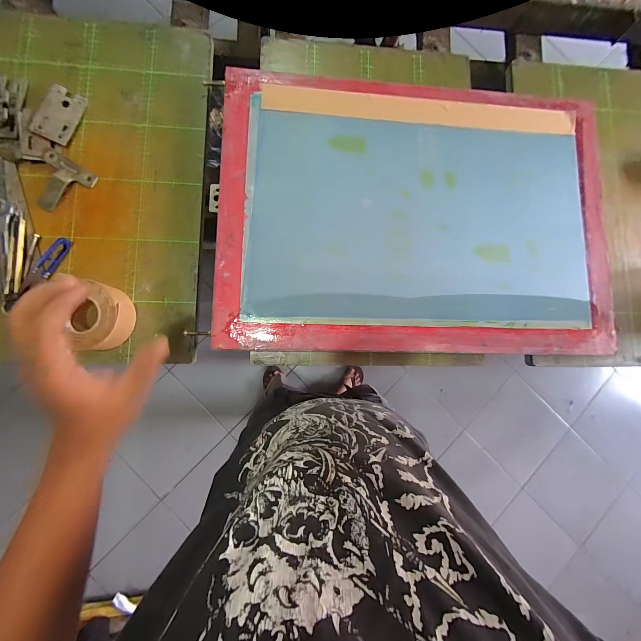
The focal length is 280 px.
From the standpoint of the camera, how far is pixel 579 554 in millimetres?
1370

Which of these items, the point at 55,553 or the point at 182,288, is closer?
the point at 55,553

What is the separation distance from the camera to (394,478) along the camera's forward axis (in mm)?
257

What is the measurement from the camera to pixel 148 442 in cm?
129.0

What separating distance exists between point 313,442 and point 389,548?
0.387ft

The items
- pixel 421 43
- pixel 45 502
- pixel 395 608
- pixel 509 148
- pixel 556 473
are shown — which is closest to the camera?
pixel 395 608

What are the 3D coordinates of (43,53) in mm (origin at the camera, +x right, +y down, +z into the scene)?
(-466, -449, 479)

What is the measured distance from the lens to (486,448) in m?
1.461

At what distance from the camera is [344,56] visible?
0.528 meters

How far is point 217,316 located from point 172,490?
1260 mm

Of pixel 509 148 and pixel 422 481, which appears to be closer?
pixel 422 481

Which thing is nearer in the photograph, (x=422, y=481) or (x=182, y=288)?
(x=422, y=481)

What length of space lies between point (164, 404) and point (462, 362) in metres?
1.294

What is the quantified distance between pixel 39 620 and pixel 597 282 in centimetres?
83.1

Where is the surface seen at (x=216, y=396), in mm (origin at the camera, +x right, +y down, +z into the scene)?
(-491, 357, 1341)

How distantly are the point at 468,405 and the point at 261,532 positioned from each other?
144.7cm

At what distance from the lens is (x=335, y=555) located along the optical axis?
20.2 centimetres

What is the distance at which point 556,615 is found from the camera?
0.660 feet

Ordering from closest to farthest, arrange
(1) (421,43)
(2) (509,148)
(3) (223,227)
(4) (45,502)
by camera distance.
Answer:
(4) (45,502) → (3) (223,227) → (2) (509,148) → (1) (421,43)

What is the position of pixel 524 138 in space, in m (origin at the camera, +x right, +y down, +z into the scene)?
(0.358, -0.320, 0.501)

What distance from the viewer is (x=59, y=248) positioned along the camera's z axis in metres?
0.445

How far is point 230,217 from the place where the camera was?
0.452 meters

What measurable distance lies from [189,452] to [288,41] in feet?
4.923
